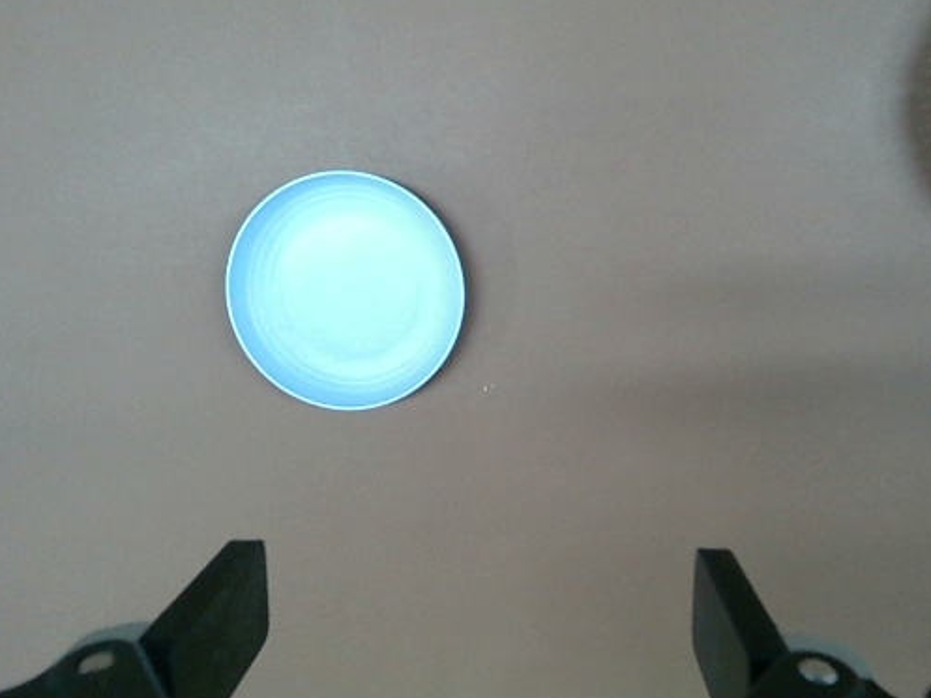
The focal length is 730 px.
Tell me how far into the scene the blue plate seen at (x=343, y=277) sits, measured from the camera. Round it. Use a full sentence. The camera sees the blue plate seen at (x=343, y=277) at a depth of 61cm.
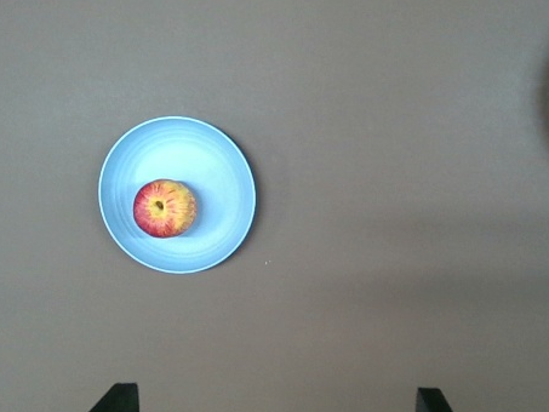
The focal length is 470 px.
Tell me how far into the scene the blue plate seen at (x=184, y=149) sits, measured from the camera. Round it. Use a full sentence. The camera sees the blue plate seen at (x=184, y=149) at a depth of 60cm.
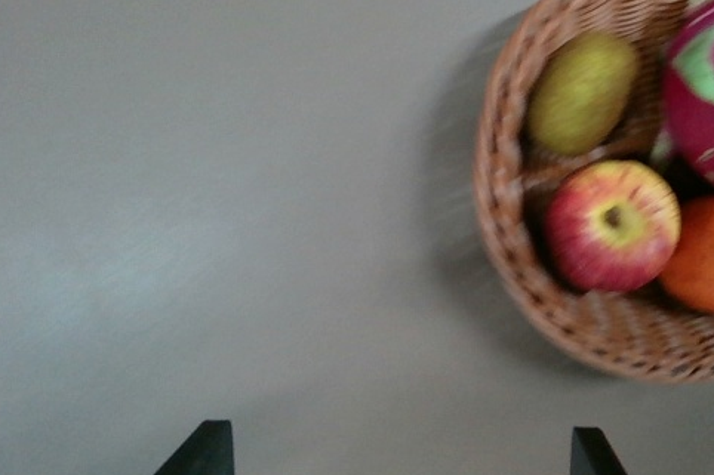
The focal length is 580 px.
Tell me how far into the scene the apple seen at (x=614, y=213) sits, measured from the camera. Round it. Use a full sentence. The camera sees the apple seen at (x=614, y=213) at a depth of 30cm.
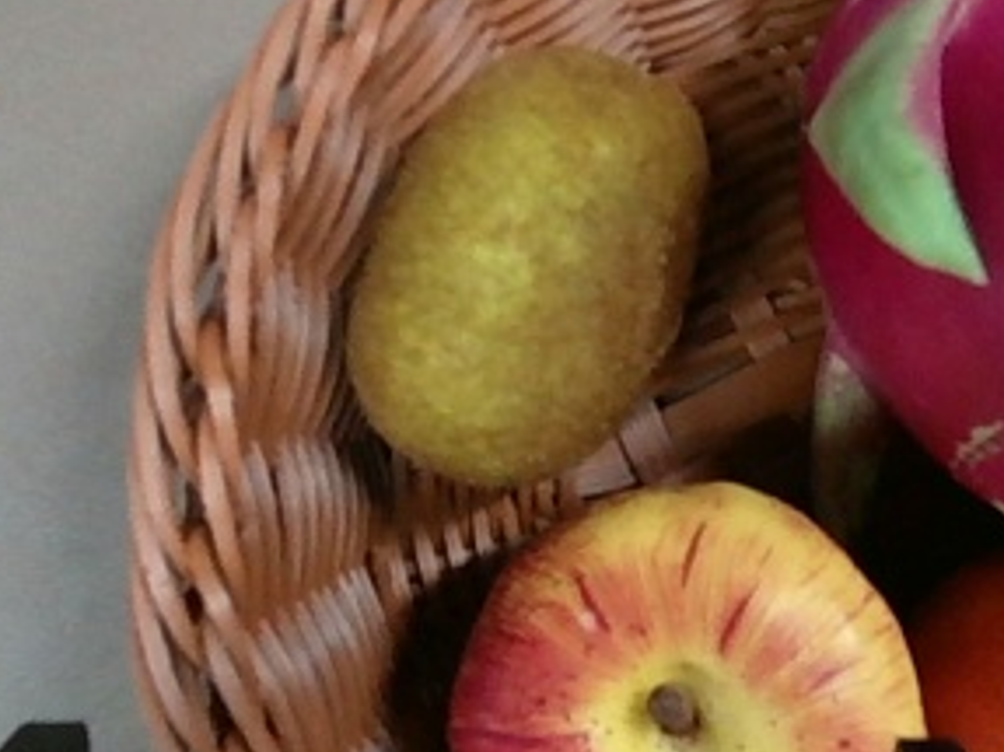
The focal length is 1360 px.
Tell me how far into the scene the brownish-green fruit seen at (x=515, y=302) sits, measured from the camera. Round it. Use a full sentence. The camera sees the brownish-green fruit seen at (x=515, y=302) at a depth of 19cm.
